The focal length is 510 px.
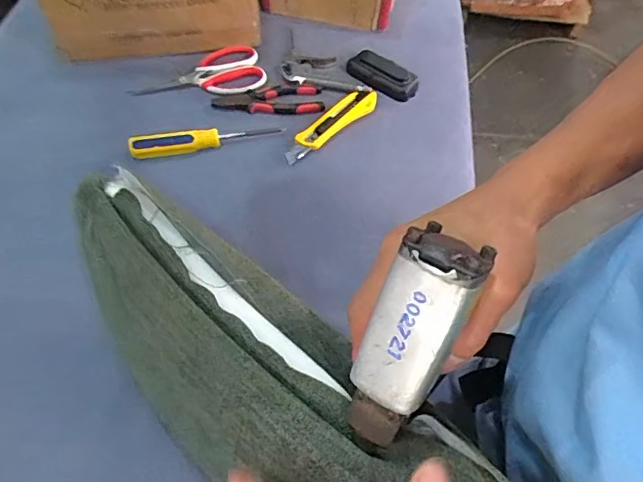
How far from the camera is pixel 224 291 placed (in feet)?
1.113

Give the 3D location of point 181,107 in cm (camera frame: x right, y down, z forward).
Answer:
(-20.4, -19.4, 74.1)

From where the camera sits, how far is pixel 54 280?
0.555 metres

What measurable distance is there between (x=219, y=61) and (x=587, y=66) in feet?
6.033

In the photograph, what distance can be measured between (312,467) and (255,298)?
4.37 inches

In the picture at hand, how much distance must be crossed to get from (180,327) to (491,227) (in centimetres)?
20.5

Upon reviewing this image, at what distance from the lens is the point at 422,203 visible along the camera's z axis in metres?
0.656

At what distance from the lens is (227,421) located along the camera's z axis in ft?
1.104

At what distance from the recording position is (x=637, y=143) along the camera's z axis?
0.988ft

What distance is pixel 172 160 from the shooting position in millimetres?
669

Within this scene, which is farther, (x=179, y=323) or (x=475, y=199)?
(x=179, y=323)

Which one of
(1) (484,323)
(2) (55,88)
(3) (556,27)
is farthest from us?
(3) (556,27)

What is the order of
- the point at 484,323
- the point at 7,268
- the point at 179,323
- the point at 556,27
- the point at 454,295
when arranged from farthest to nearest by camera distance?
1. the point at 556,27
2. the point at 7,268
3. the point at 179,323
4. the point at 484,323
5. the point at 454,295

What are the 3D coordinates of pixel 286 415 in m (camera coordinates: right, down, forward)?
(-0.021, 0.103, 0.302)

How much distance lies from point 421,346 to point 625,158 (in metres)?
0.174

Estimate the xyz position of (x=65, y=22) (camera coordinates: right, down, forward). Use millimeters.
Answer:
(-370, -315, 737)

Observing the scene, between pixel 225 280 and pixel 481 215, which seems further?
pixel 225 280

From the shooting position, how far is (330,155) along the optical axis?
67.9 cm

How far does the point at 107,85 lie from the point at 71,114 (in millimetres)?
71

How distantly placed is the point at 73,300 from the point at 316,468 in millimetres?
357

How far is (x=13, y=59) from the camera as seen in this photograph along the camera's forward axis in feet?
2.710

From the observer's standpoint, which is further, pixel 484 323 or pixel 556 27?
pixel 556 27

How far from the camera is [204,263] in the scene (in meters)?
0.353
